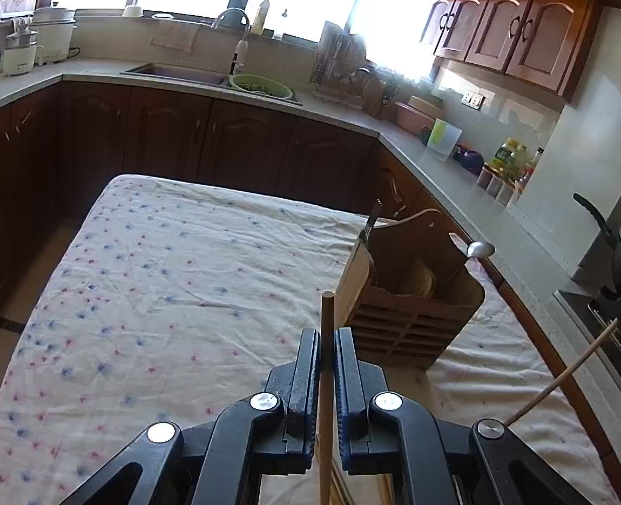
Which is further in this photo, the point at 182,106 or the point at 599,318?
the point at 182,106

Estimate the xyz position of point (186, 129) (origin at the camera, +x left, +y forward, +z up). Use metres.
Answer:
(0.505, 1.217, 0.492)

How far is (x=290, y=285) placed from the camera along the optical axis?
18.05 inches

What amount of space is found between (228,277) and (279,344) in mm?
120

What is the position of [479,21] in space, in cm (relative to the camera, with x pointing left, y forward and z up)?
(-74.6, 108.3, 103.9)

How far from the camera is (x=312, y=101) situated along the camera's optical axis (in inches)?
58.35

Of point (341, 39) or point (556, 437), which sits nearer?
point (556, 437)

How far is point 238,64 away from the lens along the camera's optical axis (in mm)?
1433

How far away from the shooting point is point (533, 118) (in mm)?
1131

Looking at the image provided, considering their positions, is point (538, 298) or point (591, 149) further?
point (591, 149)

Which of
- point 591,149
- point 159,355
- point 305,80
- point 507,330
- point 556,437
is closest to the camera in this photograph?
point 159,355

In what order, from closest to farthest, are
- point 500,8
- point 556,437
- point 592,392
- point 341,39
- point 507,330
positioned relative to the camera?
point 556,437
point 592,392
point 507,330
point 500,8
point 341,39

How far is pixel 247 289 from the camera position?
42.2cm

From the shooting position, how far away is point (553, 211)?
0.819 metres

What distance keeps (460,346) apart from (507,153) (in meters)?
1.111

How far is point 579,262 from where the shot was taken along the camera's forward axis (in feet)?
2.319

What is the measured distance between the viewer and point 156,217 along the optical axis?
486 millimetres

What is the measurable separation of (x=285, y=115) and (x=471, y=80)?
44.78 inches

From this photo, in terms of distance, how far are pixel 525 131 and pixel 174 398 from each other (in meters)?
1.545

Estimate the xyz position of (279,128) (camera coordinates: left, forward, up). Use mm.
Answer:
(129, 1286, 503)

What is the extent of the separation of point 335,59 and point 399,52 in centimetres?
60.6

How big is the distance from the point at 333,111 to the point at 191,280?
124.9 centimetres

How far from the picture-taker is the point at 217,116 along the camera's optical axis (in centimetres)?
121.3
